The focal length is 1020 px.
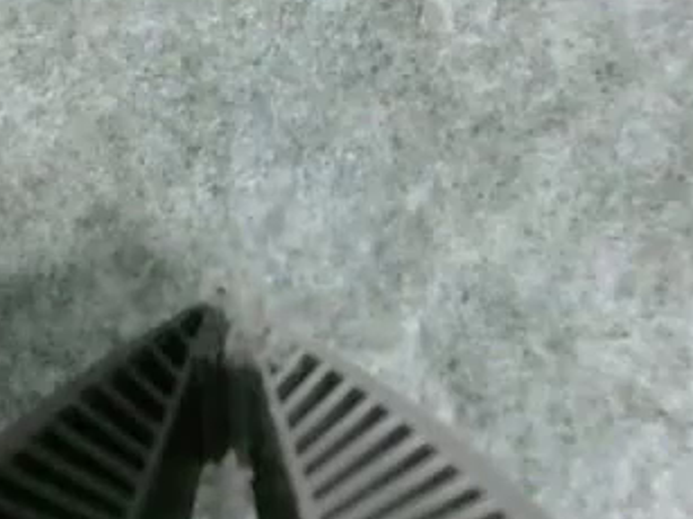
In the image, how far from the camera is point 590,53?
13.5cm

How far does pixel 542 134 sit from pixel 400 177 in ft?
0.064

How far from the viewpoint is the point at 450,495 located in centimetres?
9.5

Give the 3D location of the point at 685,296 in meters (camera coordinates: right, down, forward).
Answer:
(0.043, 0.004, 0.133)

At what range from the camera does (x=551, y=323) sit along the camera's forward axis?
0.439ft

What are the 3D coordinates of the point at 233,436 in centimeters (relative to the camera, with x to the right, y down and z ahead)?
(-1.4, 2.1, 12.4)

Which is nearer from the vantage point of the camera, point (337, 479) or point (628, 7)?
point (337, 479)

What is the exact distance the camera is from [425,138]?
136 mm

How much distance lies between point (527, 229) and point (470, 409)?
24 millimetres

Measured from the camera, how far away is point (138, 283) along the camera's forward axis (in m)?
0.139

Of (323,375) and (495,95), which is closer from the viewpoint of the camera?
(323,375)

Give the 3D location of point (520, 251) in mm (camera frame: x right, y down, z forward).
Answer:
(23, -1, 134)

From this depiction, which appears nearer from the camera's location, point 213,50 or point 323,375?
point 323,375

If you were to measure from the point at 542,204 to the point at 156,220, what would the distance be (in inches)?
2.04

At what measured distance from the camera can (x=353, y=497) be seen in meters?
0.095

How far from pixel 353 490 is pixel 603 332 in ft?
0.167

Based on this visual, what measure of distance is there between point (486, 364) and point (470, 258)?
14 mm

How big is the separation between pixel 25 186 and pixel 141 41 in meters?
0.026

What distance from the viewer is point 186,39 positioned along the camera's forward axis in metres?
0.139

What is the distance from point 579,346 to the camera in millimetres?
133

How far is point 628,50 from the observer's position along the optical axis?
0.441ft
